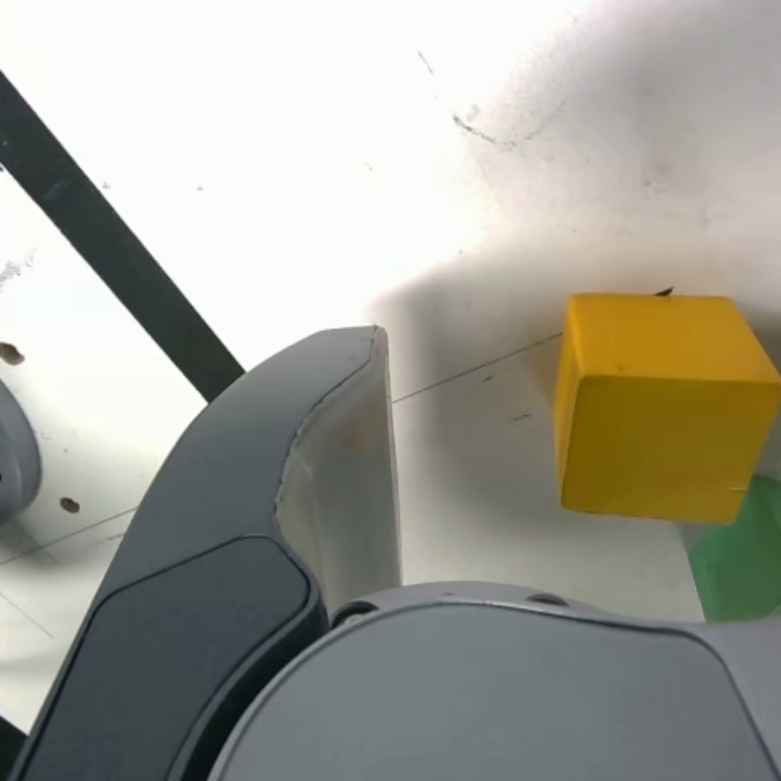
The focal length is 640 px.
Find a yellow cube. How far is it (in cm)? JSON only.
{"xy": [667, 402], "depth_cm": 12.9}
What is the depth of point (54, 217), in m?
0.181
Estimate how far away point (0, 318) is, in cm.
20.5
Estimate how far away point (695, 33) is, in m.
0.130
